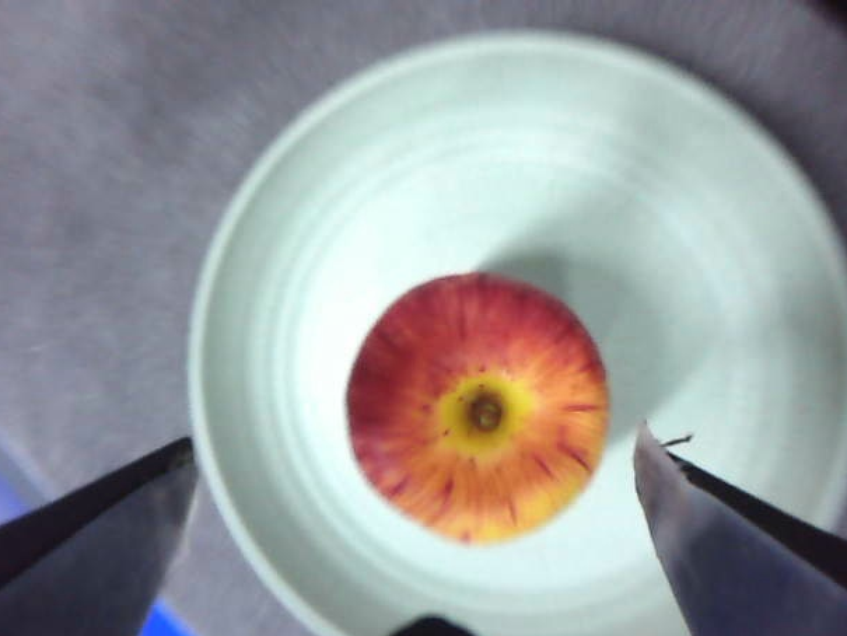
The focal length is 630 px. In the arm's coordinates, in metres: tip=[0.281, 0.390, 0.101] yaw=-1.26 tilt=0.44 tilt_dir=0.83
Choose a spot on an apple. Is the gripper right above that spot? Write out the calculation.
Apple: at (478, 406)
Where the gripper would land: (440, 441)
Error right in the picture: about 0.009 m
Error up in the picture: about 0.009 m
Picture right, in the arm's axes = (cos(yaw), sin(yaw)) = (cos(-1.26), sin(-1.26)) = (0.306, -0.952)
Picture up, in the arm's axes = (-sin(yaw), cos(yaw)) = (0.952, 0.306)
Move = error right * picture right + error up * picture up = 0.009 * (0.306, -0.952) + 0.009 * (0.952, 0.306) = (0.011, -0.006) m
Target = tip + move = (0.281, 0.390) + (0.011, -0.006) = (0.292, 0.384) m
Distance to move = sqrt(0.011^2 + (-0.006)^2) = 0.013 m
Lined up (within 0.02 m)? 0.013 < 0.02, so yes
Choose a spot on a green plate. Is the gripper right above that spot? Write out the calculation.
Green plate: at (315, 210)
Where the gripper would land: (440, 441)
Error right in the picture: about -0.054 m
Error up in the picture: about 0.068 m
Picture right, in the arm's axes = (cos(yaw), sin(yaw)) = (cos(-1.26), sin(-1.26)) = (0.306, -0.952)
Picture up, in the arm's axes = (-sin(yaw), cos(yaw)) = (0.952, 0.306)
Move = error right * picture right + error up * picture up = -0.054 * (0.306, -0.952) + 0.068 * (0.952, 0.306) = (0.048, 0.072) m
Target = tip + move = (0.281, 0.390) + (0.048, 0.072) = (0.329, 0.462) m
Distance to move = sqrt(0.048^2 + 0.072^2) = 0.087 m
Lined up (within 0.02 m)? 0.087 >= 0.02, so no
